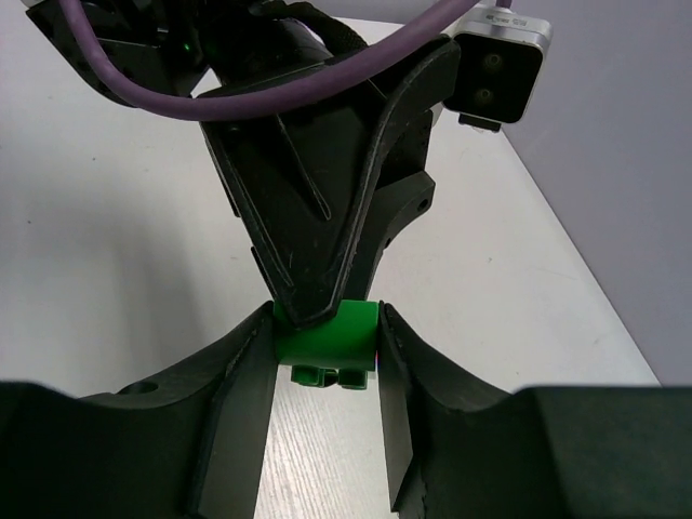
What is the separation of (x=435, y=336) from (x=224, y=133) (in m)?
0.383

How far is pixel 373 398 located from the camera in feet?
1.368

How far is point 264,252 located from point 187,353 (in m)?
0.297

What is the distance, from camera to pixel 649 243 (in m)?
0.539

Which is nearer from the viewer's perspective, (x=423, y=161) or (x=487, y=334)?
(x=423, y=161)

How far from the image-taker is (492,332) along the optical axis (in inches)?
19.80

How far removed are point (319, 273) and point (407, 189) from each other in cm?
10.7

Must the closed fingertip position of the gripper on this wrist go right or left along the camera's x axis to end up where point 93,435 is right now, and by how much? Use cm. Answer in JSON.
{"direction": "left", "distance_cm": 2.0}

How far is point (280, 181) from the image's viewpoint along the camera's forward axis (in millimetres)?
136

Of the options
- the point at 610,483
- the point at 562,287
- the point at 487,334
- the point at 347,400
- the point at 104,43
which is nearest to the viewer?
the point at 610,483

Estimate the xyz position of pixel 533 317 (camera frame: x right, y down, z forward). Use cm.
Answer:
(23.7, 6.5, 53.5)

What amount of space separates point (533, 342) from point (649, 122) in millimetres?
310

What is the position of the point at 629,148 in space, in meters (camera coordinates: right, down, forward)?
(0.369, -0.153, 0.545)

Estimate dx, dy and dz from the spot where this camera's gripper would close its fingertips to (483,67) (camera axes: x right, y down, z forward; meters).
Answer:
(0.070, -0.109, 0.046)

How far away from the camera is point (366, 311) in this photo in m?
0.133

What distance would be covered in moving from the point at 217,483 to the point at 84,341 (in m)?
0.353

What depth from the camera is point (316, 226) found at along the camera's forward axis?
0.130m

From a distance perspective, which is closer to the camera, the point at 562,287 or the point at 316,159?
the point at 316,159

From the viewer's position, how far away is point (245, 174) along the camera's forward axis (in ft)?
0.447

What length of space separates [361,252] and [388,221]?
0.077 feet

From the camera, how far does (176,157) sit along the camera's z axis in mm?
486

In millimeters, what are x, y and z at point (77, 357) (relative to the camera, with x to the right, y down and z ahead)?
(-227, 77, 354)

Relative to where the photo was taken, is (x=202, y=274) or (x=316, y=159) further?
(x=202, y=274)

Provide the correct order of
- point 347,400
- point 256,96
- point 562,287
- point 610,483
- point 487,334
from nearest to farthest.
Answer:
point 610,483
point 256,96
point 347,400
point 487,334
point 562,287

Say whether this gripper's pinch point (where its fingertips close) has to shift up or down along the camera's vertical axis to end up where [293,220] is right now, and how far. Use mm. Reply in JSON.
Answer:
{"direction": "up", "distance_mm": 31}

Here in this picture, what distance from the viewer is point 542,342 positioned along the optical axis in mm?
519

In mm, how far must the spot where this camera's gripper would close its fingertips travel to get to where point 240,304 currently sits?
292
